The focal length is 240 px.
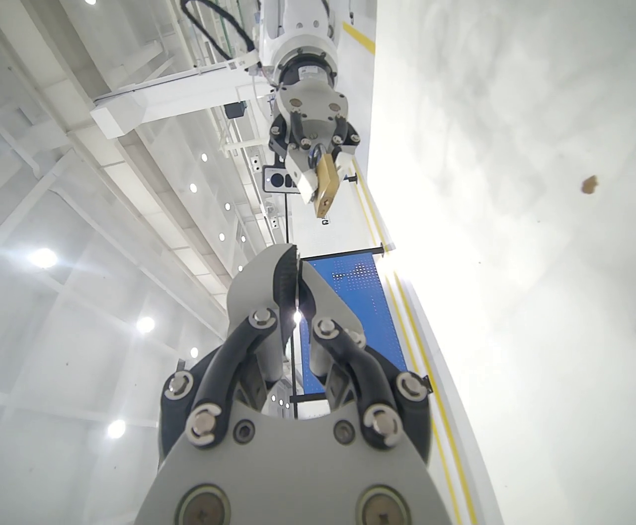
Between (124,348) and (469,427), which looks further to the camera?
(124,348)

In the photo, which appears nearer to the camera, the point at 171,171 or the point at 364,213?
the point at 364,213

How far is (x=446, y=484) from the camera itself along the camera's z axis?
158.2cm

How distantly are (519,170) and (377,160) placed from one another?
18.12 inches

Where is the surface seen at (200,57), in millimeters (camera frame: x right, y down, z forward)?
(-1995, -4148, 4489)

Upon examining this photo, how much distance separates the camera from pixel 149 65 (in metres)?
3.85

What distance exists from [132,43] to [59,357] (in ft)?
15.61

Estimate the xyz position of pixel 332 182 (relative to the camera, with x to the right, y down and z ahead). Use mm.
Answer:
(25, -65, 186)

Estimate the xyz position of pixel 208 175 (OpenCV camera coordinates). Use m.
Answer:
(-2.111, -2.051, 5.391)

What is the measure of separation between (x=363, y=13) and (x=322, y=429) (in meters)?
3.31

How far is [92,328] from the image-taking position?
2946 mm

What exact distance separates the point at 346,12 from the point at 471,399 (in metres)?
3.91

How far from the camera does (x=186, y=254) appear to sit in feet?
15.71

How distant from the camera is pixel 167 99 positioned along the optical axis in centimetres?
341.5

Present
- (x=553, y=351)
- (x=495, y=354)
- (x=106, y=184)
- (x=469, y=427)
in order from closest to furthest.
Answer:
(x=553, y=351) < (x=495, y=354) < (x=469, y=427) < (x=106, y=184)

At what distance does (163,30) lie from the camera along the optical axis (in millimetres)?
3850

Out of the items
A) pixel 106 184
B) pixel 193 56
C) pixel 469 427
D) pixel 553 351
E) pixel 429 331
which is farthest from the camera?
pixel 193 56

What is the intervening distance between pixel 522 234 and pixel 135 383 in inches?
175.35

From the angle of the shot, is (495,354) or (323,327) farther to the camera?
(495,354)

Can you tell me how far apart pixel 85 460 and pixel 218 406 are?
4.19 metres

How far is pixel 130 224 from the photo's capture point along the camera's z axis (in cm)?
373.2

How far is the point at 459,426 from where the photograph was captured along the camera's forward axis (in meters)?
1.48

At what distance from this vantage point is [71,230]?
2890 millimetres
